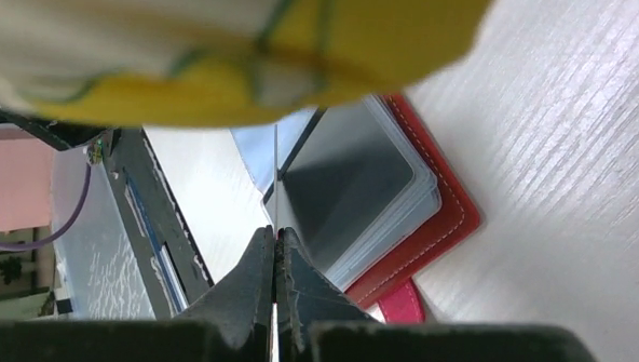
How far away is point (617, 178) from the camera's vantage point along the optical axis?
4.92 inches

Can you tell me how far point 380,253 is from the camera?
0.591ft

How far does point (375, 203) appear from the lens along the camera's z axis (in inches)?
7.06

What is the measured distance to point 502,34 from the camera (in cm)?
14.7

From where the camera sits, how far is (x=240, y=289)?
9.2 cm

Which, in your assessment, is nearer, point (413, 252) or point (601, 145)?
point (601, 145)

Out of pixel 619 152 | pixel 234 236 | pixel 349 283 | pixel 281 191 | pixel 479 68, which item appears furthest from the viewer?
pixel 234 236

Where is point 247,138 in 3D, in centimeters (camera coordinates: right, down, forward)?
(-4.0, -2.3, 25.7)

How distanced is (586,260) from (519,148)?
3.6cm

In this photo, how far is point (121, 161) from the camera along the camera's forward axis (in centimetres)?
48.4

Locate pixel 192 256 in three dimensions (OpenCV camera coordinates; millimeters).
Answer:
(-97, 58, 348)

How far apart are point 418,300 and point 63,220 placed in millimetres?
841

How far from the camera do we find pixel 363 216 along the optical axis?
18.4 centimetres

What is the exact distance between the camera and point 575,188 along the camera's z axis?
133 millimetres

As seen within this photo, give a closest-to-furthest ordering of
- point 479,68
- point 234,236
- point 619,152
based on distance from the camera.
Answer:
point 619,152
point 479,68
point 234,236

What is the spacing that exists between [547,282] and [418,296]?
4.9cm

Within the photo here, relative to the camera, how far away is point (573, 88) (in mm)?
132

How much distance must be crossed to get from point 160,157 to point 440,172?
29.2cm

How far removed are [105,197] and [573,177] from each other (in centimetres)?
53.0

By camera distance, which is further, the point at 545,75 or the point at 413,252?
the point at 413,252

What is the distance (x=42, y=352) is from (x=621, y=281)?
0.446 feet

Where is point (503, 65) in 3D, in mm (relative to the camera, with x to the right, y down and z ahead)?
(56, -35, 147)

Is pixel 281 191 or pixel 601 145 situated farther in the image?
pixel 281 191
